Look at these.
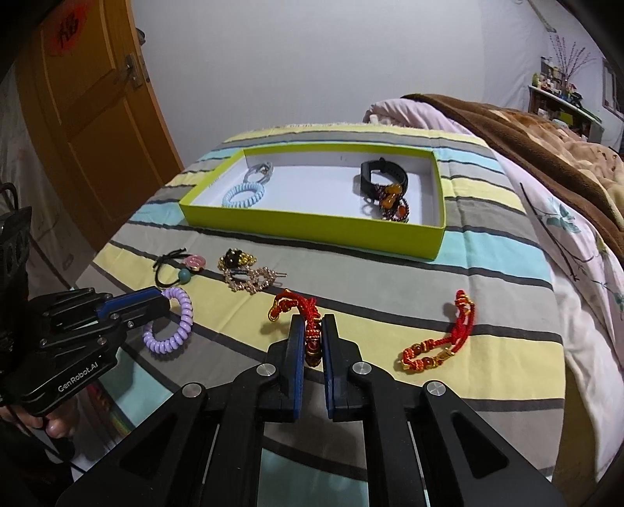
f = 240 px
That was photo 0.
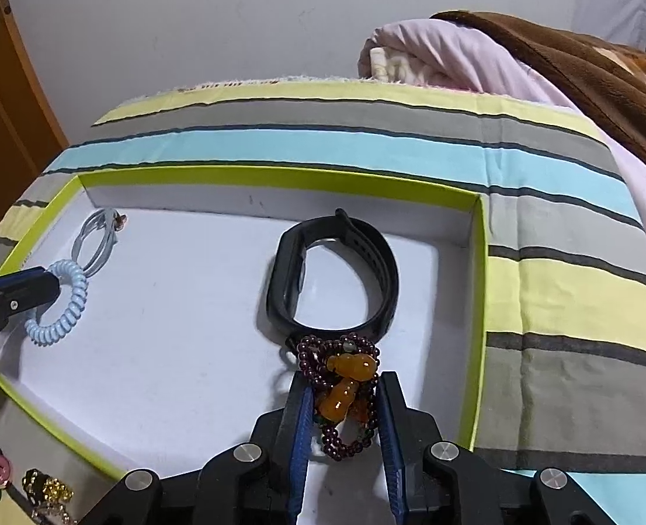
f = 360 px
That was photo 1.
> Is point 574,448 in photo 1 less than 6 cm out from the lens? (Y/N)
N
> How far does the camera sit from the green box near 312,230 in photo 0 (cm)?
20.3
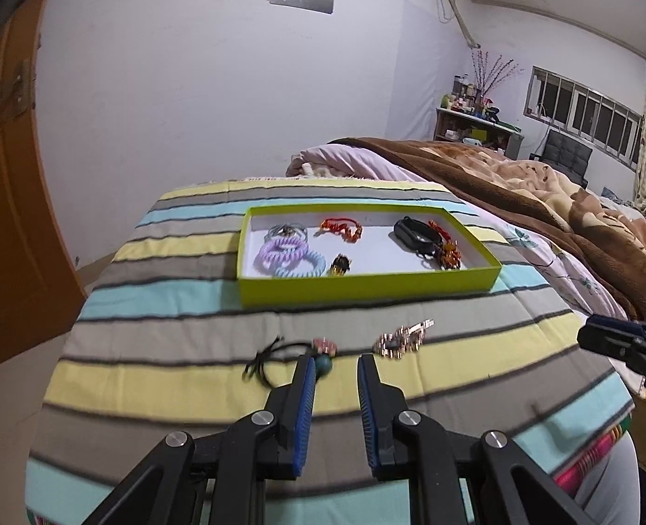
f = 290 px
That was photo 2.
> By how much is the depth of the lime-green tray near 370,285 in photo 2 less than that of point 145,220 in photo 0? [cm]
6.4
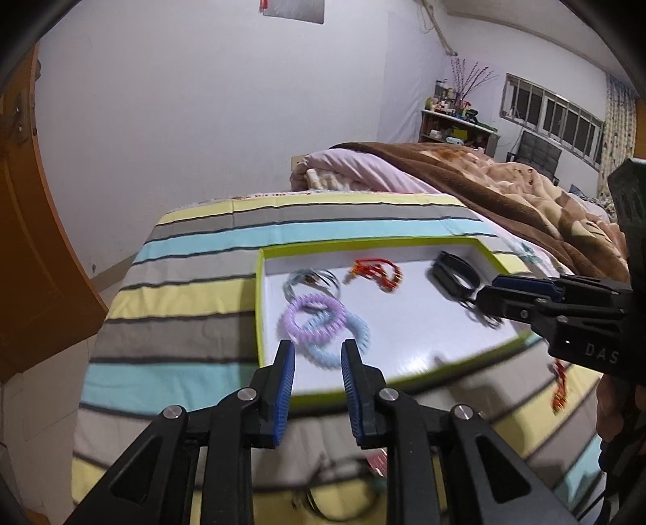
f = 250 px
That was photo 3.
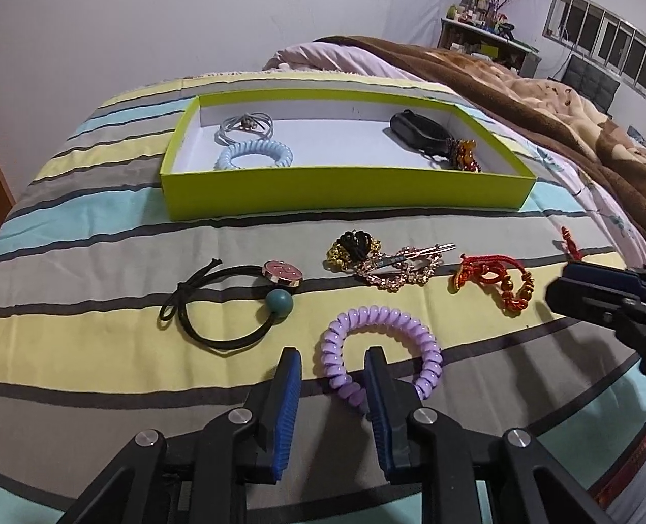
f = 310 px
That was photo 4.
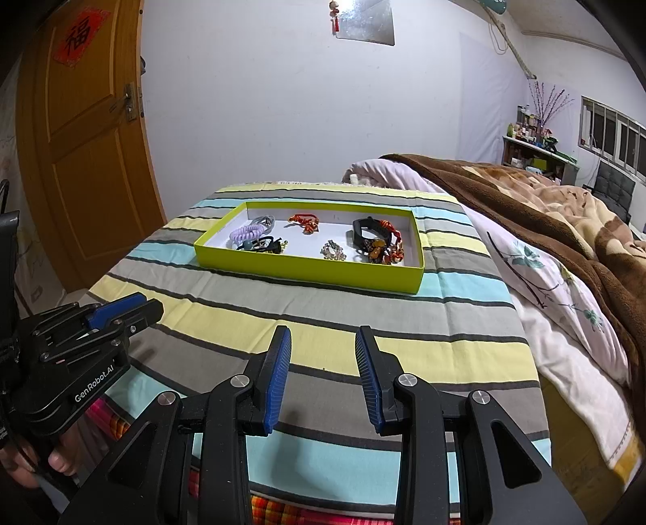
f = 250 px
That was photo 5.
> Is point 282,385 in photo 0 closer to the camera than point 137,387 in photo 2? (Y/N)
Y
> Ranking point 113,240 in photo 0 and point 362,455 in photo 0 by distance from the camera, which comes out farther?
point 113,240 in photo 0
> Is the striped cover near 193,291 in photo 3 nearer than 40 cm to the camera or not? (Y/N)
Y
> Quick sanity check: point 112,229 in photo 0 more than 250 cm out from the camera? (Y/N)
N
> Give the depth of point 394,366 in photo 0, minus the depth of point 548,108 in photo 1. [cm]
-13.4
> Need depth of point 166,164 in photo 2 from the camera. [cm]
109.8
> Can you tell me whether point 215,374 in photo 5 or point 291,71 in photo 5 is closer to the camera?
point 215,374 in photo 5
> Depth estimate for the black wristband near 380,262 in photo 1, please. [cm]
15.3
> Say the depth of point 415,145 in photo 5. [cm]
148.1
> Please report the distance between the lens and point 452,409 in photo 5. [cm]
6.6
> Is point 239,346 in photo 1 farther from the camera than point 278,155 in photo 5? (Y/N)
N
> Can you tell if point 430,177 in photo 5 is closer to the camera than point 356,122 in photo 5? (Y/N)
Y
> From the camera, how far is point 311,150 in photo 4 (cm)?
24.8
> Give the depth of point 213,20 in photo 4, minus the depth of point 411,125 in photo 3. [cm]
-93.0
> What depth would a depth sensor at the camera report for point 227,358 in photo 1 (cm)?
14.8
